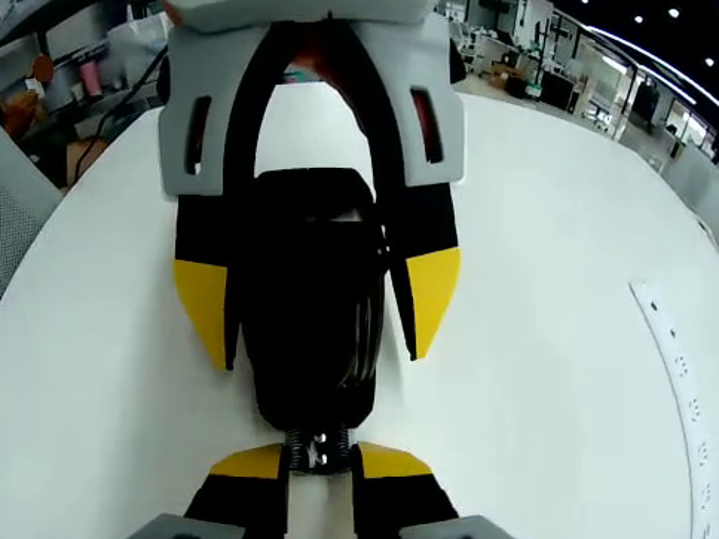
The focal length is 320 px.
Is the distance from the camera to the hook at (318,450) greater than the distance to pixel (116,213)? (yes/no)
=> no
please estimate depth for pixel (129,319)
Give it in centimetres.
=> 15.0
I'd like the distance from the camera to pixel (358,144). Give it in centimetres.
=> 30.1
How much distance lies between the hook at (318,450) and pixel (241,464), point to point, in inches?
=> 1.3
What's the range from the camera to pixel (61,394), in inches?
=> 4.3
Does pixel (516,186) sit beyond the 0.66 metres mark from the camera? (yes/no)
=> no
